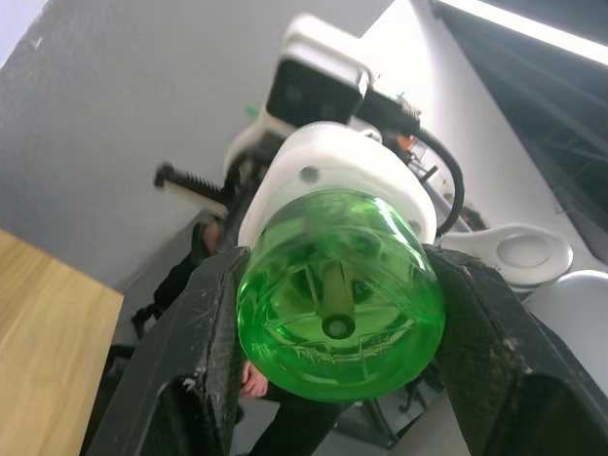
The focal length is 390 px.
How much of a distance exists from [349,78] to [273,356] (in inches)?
4.78

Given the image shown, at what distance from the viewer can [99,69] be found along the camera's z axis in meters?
0.589

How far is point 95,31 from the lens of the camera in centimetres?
56.2

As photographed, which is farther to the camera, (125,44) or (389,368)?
(125,44)

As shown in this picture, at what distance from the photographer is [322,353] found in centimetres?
8.6

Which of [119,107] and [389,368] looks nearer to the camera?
[389,368]

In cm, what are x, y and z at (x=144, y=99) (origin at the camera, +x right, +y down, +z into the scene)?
(-26.4, -21.2, 63.2)

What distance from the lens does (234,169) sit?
7.77 inches

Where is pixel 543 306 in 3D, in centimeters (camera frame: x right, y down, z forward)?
(15.8, 5.2, 25.3)

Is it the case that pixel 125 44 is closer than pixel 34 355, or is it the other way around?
pixel 34 355

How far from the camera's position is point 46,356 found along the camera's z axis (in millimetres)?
381

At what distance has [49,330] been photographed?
40.8 cm

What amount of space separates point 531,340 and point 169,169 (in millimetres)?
195

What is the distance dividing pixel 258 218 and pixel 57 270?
47.3 centimetres

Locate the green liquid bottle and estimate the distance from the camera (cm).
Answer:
(336, 308), 8.1 cm

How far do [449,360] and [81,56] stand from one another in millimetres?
677

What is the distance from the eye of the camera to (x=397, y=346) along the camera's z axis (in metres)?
0.084

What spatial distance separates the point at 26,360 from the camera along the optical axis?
1.194 ft
